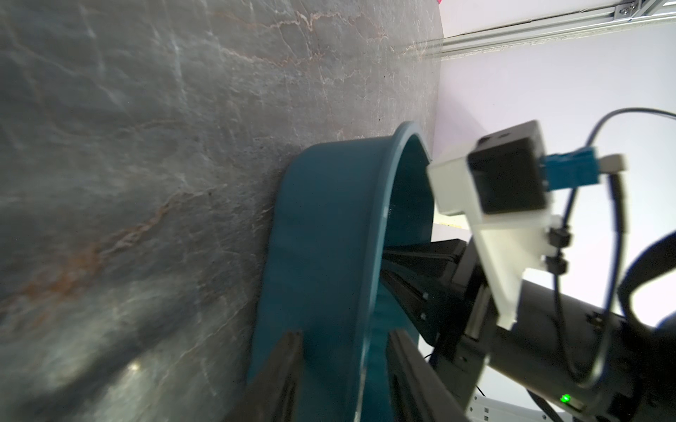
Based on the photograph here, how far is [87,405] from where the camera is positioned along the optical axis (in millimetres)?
72

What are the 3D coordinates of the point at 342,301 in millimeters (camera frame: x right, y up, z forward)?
(1, -35, 95)

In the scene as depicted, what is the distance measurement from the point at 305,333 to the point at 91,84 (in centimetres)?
10.5

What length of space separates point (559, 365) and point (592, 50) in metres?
0.769

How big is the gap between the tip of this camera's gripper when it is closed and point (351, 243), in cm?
3.7

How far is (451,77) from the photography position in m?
0.682

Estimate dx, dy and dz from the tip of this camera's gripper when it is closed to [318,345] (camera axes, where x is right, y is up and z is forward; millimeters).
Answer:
(-9, -2, 2)

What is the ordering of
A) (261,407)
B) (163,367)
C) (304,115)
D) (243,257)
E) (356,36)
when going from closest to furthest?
(261,407) → (163,367) → (243,257) → (304,115) → (356,36)

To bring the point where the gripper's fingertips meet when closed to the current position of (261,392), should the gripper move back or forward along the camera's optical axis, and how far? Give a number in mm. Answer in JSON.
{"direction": "back", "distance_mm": 31}

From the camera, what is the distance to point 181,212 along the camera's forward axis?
9.0cm

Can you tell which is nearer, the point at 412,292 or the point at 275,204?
the point at 275,204

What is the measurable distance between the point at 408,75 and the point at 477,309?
32.1cm

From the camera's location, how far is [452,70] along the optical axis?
26.67 inches

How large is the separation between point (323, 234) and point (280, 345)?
43 millimetres

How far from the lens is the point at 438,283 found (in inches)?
5.95

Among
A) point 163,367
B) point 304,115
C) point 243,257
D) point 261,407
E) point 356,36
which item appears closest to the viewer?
point 261,407

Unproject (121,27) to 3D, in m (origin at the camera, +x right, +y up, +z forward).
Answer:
(-0.065, 0.050, 0.070)

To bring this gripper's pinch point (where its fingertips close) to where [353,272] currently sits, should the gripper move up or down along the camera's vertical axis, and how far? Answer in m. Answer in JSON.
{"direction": "up", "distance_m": 0.026}

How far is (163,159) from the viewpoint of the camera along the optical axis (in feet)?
0.272

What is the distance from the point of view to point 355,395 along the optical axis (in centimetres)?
8.4

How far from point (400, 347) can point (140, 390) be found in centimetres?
9.3

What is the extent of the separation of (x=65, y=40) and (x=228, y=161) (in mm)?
54

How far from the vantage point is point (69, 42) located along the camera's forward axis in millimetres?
61

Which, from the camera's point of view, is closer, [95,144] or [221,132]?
[95,144]

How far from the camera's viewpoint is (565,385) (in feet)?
0.406

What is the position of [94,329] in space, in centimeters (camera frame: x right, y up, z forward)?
(-7.4, -3.4, 7.1)

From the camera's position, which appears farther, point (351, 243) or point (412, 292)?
point (412, 292)
